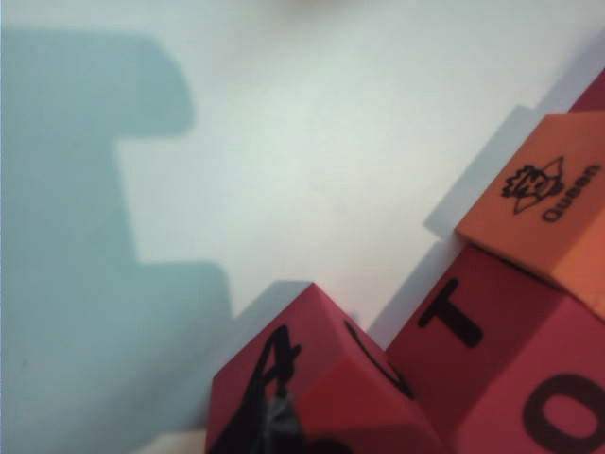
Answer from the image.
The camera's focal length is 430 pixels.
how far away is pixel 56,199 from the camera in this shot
~5.2 inches.
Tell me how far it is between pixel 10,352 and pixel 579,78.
~8.4 inches.
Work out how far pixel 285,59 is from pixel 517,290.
~3.9 inches.
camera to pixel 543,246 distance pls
~4.6 inches.
